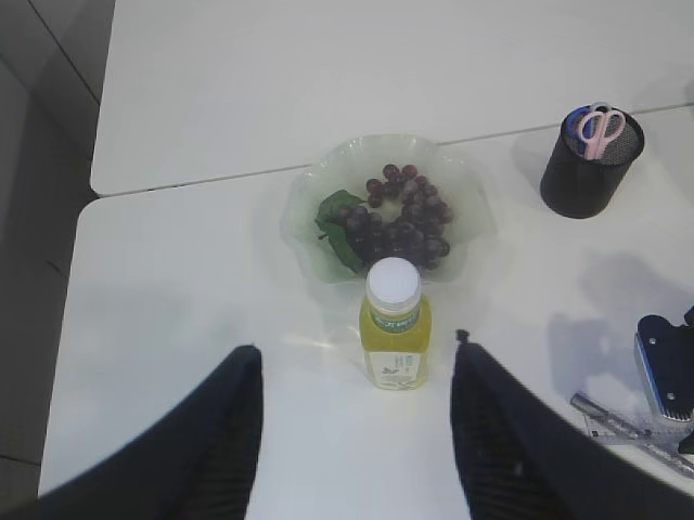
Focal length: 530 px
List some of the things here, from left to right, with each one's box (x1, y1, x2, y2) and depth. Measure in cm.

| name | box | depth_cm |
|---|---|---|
| clear glass bowl | [282, 134, 496, 284] | 65.6 |
| purple grape bunch | [337, 164, 454, 270] | 56.3 |
| yellow bottle | [359, 258, 432, 390] | 40.8 |
| black mesh pen holder | [540, 113, 645, 219] | 58.8 |
| gray pen | [570, 392, 694, 478] | 52.3 |
| pink scissors | [577, 109, 626, 160] | 57.7 |
| clear plastic ruler | [583, 412, 694, 447] | 50.8 |

